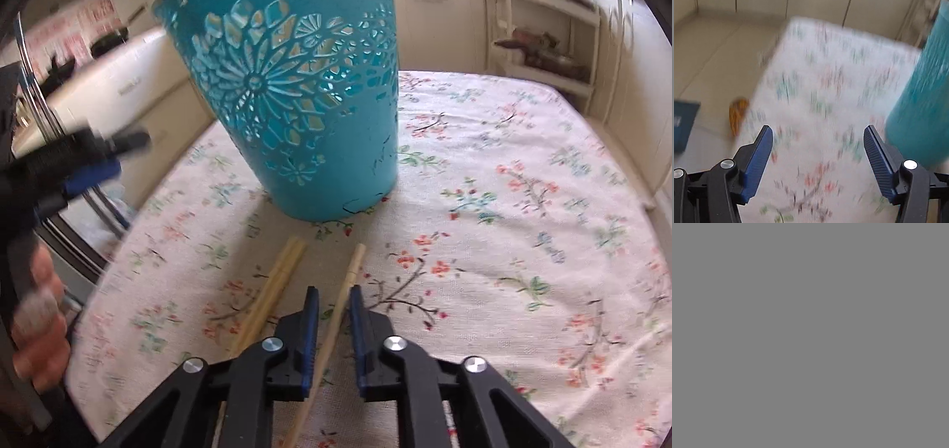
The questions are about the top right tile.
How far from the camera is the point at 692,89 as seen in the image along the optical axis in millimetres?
697

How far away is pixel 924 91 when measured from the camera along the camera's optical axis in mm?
137

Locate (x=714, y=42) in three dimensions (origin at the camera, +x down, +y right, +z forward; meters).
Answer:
(-0.388, -0.582, 0.905)

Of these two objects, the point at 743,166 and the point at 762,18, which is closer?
the point at 743,166

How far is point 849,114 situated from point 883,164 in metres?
0.144

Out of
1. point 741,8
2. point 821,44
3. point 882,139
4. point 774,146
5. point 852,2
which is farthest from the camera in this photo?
point 741,8

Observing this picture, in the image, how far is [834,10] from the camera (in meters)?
0.935

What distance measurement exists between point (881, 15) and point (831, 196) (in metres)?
1.063

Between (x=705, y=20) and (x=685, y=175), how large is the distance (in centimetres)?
137.4

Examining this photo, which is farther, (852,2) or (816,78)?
(852,2)

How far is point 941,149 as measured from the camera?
0.139 m

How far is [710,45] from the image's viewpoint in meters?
0.887

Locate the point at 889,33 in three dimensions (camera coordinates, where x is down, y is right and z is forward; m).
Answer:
(-0.482, 0.499, 0.993)

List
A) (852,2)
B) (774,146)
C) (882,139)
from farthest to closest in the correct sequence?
(852,2)
(882,139)
(774,146)

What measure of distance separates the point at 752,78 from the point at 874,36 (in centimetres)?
78.6

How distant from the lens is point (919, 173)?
0.224ft

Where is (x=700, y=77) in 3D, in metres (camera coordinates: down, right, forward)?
(-0.145, -0.538, 0.747)

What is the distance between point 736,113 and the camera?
0.609 metres

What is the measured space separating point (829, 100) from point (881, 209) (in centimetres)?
14.7

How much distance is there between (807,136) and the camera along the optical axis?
19.7 cm

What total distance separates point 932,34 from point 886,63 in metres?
0.184

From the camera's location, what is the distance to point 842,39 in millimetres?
325

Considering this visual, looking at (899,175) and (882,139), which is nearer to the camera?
(899,175)
